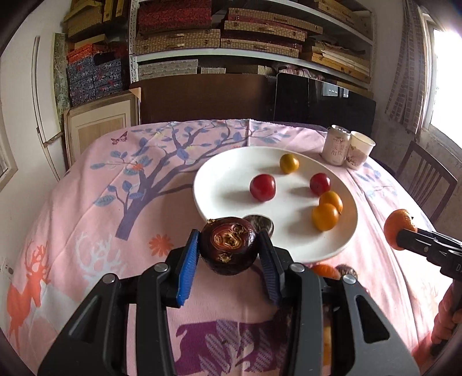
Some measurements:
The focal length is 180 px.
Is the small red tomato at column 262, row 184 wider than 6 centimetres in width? nope
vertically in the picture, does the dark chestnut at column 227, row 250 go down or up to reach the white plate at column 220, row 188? up
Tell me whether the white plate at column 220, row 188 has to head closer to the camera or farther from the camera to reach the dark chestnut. closer
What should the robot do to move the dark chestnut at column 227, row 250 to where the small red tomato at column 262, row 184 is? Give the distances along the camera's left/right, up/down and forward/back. 4.9 centimetres right, 4.5 centimetres up and 14.3 centimetres forward
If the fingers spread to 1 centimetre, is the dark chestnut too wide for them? yep
